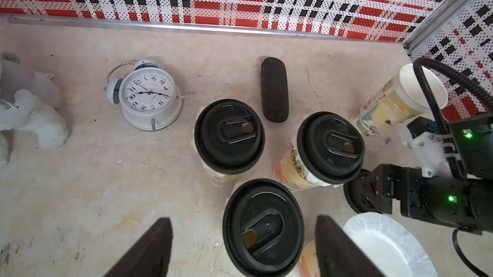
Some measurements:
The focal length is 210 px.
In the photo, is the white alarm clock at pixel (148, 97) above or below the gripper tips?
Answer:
In the photo, the white alarm clock at pixel (148, 97) is above the gripper tips.
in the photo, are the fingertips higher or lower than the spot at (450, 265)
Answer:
In the photo, the fingertips appear higher than the spot at (450, 265).
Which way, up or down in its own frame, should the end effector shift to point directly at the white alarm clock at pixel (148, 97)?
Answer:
The gripper should go down.
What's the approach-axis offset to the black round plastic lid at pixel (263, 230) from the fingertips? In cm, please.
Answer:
Looks like 7.4 cm.
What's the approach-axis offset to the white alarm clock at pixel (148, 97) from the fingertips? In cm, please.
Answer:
Looks like 31.2 cm.
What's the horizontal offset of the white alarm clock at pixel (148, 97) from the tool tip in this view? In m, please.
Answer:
Looks like 0.182 m to the left.
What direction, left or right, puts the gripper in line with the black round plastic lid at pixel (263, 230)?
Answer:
That's right.
